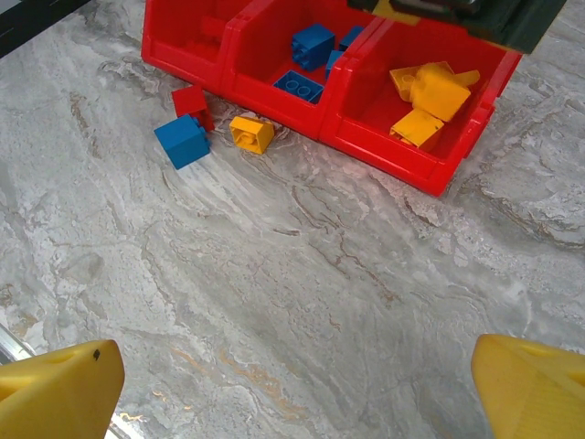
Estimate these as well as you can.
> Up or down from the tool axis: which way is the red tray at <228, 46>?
up
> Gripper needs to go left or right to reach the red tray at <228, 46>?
left
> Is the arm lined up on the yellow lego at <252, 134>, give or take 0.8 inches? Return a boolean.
False
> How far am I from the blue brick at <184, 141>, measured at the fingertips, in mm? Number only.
290
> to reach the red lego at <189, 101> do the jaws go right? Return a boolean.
False
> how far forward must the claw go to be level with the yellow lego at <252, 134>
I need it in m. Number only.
0.285
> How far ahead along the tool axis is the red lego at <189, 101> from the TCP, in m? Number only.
0.312
